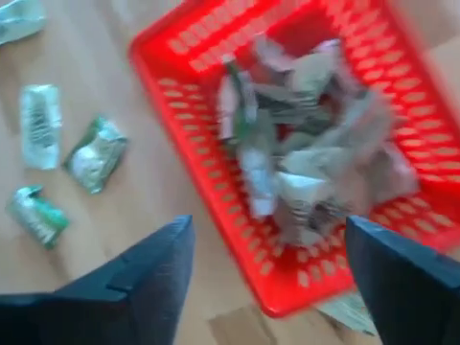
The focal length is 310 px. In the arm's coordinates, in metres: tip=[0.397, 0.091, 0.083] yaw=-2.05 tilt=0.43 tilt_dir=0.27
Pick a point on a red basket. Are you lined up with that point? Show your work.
Red basket: pixel (294, 276)
Spot straight below the gripper: (295, 205)
Offset right in the image ≈ 0.001 m
Offset up in the image ≈ -0.038 m
Image right, in the arm's axes = (cos(yaw), sin(yaw)) = (cos(-2.05), sin(-2.05)) = (-0.461, -0.887)
Image up, in the arm's axes = (-sin(yaw), cos(yaw)) = (0.887, -0.461)
Move = offset right × image right + offset up × image up = 0.001 × (-0.461, -0.887) + (-0.038) × (0.887, -0.461) = (-0.034, 0.017) m
Goal = tip + move = (0.397, 0.091) + (-0.034, 0.017) = (0.363, 0.108) m
Distance to move = √((-0.034)² + 0.017²) = 0.038 m
Lined up (within 0.02 m)? 0.038 ≥ 0.02, so no
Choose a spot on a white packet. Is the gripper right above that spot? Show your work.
White packet: pixel (15, 20)
Spot straight below the gripper: (295, 205)
Offset right in the image ≈ -0.209 m
Offset up in the image ≈ 0.126 m
Image right, in the arm's axes = (cos(yaw), sin(yaw)) = (cos(-2.05), sin(-2.05)) = (-0.461, -0.887)
Image up, in the arm's axes = (-sin(yaw), cos(yaw)) = (0.887, -0.461)
Move = offset right × image right + offset up × image up = -0.209 × (-0.461, -0.887) + 0.126 × (0.887, -0.461) = (0.208, 0.127) m
Goal = tip + move = (0.397, 0.091) + (0.208, 0.127) = (0.605, 0.218) m
Distance to move = √(0.208² + 0.127²) = 0.244 m
Lined up (within 0.02 m)? 0.244 ≥ 0.02, so no
